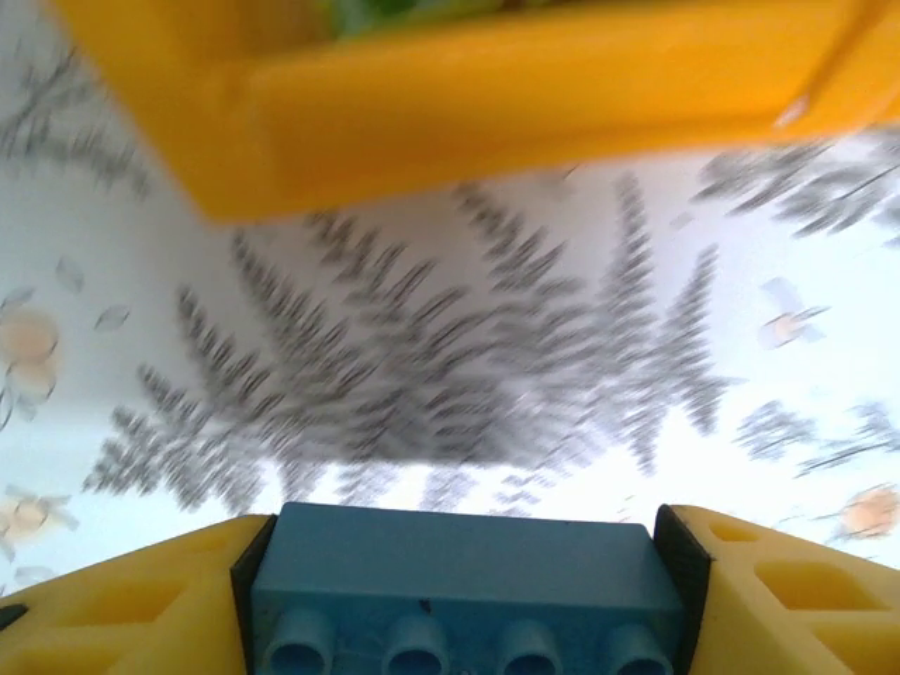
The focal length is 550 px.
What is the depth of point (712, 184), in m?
0.130
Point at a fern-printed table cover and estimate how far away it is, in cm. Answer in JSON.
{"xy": [605, 341], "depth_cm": 13.6}
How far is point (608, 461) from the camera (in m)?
0.144
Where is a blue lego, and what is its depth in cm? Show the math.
Location: (363, 591)
Edges: (252, 589), (674, 589)
Apparent size = 674 − 252 = 422 px
Physical size ≈ 5.8 cm
Distance = focal length × physical size ÷ apparent size = 550 × 5.8 ÷ 422 = 7.6 cm
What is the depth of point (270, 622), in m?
0.072
